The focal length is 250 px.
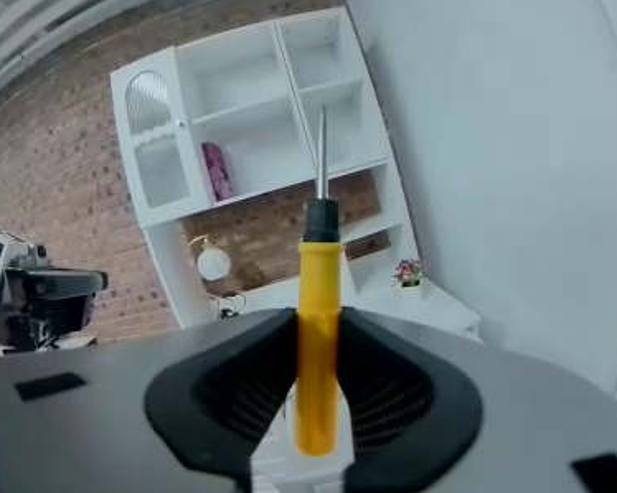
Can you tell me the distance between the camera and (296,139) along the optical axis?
107.7 cm

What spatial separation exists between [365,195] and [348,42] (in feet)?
2.428

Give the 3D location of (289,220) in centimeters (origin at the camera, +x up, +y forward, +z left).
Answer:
(13.1, 124.9, 9.6)

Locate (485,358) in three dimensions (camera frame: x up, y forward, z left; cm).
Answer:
(-3.7, 6.6, -5.3)

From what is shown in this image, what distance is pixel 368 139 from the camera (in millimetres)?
991

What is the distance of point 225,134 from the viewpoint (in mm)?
1055

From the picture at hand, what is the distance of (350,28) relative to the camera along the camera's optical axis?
73.7 cm

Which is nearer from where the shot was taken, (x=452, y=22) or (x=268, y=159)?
(x=452, y=22)

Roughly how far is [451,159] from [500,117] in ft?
0.913

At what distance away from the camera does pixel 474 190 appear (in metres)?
0.717

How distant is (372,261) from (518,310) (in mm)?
671

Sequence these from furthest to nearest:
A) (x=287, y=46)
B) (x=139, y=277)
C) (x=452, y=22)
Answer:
(x=139, y=277)
(x=287, y=46)
(x=452, y=22)

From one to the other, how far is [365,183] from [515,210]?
29.59 inches

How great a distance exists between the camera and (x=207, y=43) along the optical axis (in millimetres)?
751

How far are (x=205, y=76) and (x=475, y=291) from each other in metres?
1.548

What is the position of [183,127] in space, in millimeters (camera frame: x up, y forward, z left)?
(419, 801, 473)

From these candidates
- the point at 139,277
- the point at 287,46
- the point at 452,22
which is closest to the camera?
the point at 452,22

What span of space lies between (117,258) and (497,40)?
1856mm

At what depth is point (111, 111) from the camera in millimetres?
1045

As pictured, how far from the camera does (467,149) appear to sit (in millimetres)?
673

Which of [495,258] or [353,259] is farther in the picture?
[353,259]

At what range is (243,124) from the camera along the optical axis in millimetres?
1016
